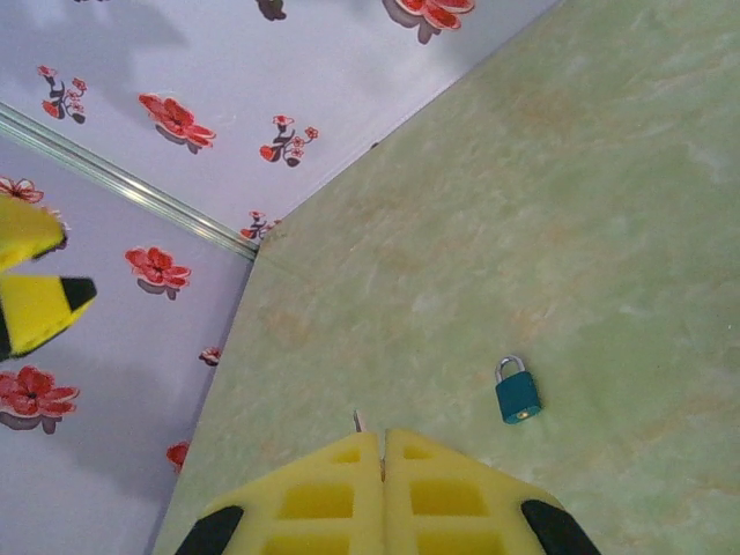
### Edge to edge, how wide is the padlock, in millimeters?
The span of the padlock from edge to edge is 24 millimetres.

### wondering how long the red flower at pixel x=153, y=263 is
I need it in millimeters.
Measured end to end, the red flower at pixel x=153, y=263 is approximately 121 millimetres.

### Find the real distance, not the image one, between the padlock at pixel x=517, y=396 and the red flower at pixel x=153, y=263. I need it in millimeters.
Measured in 3D, the distance from the padlock at pixel x=517, y=396 to the red flower at pixel x=153, y=263 is 746 millimetres.

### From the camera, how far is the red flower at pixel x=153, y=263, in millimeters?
The distance from the camera to the red flower at pixel x=153, y=263 is 824 millimetres.

